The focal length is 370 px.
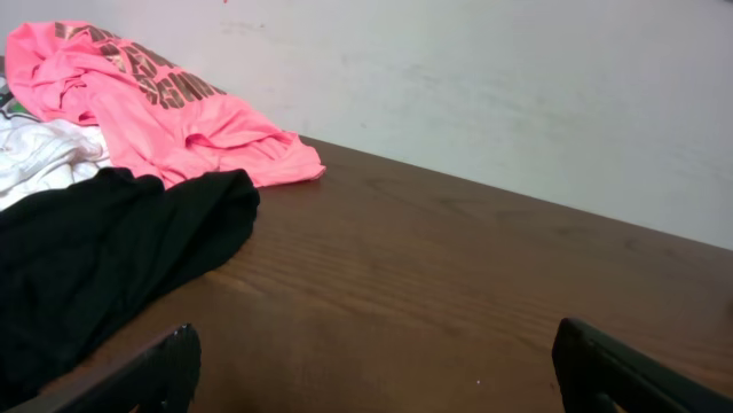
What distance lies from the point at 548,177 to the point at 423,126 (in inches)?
9.56

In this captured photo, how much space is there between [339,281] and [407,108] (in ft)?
1.09

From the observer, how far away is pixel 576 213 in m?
0.66

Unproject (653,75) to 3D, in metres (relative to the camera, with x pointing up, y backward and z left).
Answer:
(0.200, -0.557, -0.430)

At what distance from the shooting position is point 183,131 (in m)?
0.42

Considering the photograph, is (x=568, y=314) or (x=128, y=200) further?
(x=568, y=314)

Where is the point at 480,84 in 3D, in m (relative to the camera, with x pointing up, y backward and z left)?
(0.187, -0.564, -0.168)

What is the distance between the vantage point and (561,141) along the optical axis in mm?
612

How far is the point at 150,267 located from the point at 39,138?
207 millimetres

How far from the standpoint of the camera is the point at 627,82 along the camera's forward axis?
56.2 centimetres

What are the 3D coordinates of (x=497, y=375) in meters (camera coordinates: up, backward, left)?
(-0.141, -0.311, -0.107)

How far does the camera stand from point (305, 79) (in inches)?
21.97

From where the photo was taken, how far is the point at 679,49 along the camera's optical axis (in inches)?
21.23

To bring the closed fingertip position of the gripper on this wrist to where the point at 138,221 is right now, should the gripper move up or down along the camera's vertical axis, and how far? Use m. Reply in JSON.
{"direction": "up", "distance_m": 0.023}

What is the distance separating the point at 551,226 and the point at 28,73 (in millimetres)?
725

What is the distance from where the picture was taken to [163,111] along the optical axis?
46.9 cm

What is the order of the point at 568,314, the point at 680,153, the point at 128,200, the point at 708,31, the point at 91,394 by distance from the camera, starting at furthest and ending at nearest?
the point at 680,153
the point at 708,31
the point at 568,314
the point at 128,200
the point at 91,394

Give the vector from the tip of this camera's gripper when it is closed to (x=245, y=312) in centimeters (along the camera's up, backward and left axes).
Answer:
(-4.9, -19.8, 9.7)

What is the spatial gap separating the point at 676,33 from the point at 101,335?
755 millimetres

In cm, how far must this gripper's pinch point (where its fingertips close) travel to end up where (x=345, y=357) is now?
20.7

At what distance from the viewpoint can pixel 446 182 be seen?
0.61 m

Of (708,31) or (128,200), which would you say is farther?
(708,31)

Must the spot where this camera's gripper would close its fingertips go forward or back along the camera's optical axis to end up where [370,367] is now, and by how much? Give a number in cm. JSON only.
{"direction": "forward", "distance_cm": 18.9}

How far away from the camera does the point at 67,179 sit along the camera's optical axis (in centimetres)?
32.8

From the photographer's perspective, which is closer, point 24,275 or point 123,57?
point 24,275

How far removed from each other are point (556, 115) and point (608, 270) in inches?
9.76

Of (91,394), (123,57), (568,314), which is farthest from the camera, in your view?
(123,57)
